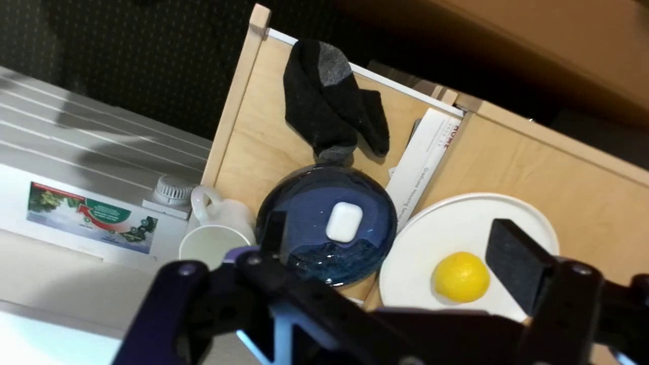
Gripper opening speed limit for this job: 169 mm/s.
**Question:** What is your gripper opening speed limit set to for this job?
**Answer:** My gripper opening speed limit is set to 169 mm/s.

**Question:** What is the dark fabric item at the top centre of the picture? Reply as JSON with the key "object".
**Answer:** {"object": "sock"}

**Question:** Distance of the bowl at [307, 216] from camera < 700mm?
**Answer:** yes

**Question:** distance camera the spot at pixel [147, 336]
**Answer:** approximately 82mm

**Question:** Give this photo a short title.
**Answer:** Household items on a wooden surface

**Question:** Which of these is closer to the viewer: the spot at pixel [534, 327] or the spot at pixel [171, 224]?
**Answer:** the spot at pixel [534, 327]

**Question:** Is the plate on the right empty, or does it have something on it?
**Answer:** The plate has a round yellow object on it.

